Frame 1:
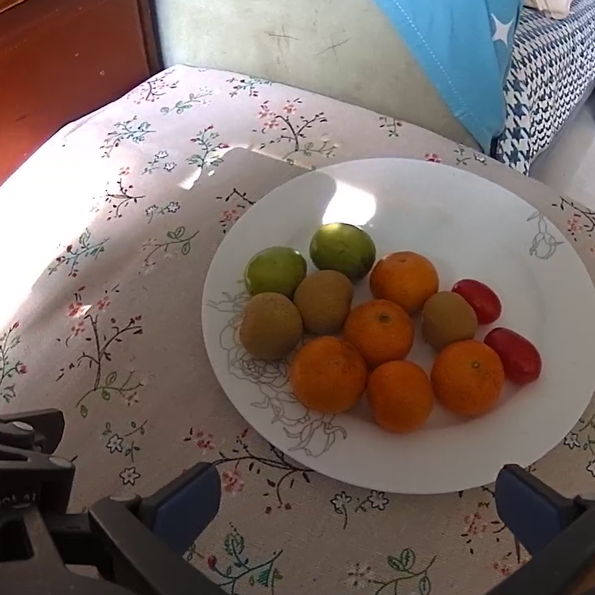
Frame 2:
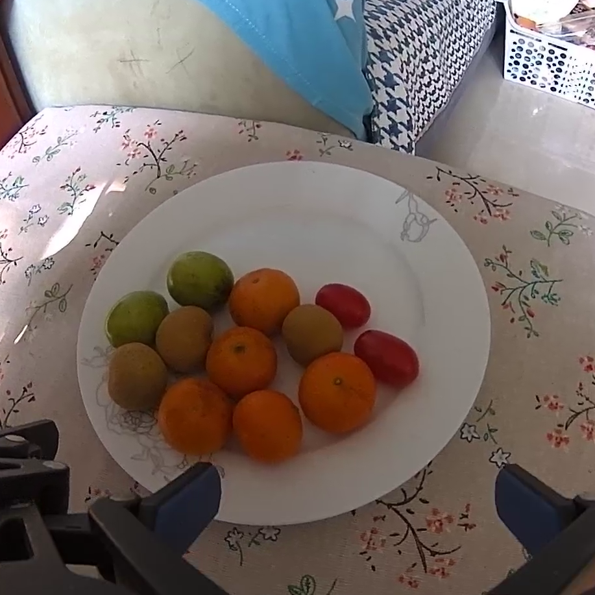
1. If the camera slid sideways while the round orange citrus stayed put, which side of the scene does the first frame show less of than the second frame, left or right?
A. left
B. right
B
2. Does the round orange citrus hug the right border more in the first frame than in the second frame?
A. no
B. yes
B
